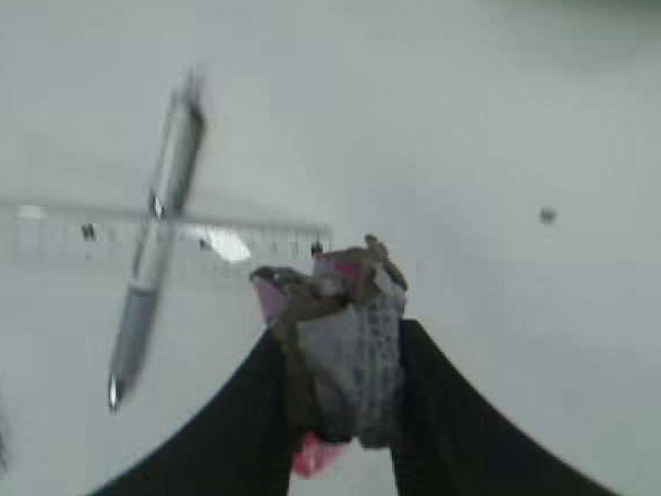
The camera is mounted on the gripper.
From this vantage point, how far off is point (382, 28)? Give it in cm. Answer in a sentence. Point (382, 28) lies at roughly 22.8 centimetres from the camera.
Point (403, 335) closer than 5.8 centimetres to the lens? no
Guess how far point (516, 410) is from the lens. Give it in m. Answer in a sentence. Point (516, 410) sits 0.246 metres from the camera.
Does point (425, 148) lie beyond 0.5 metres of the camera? no
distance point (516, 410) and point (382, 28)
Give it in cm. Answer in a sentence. Point (382, 28) lies at a distance from point (516, 410) of about 17.2 centimetres.
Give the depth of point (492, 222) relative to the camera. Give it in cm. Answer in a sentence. The depth of point (492, 222) is 23.6 centimetres.
